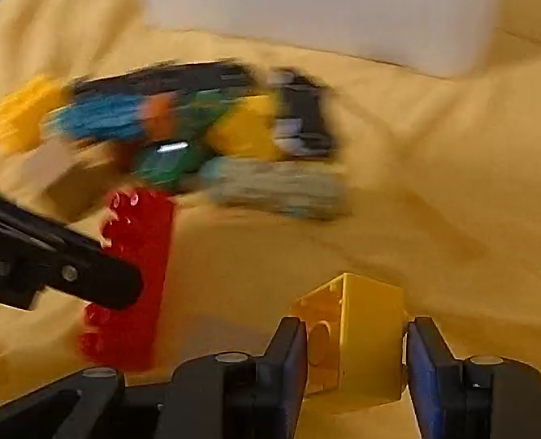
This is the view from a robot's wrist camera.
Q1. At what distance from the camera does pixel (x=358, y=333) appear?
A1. 126 millimetres.

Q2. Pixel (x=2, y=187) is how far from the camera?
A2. 298 millimetres.

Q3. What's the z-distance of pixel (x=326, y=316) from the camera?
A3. 131 millimetres.

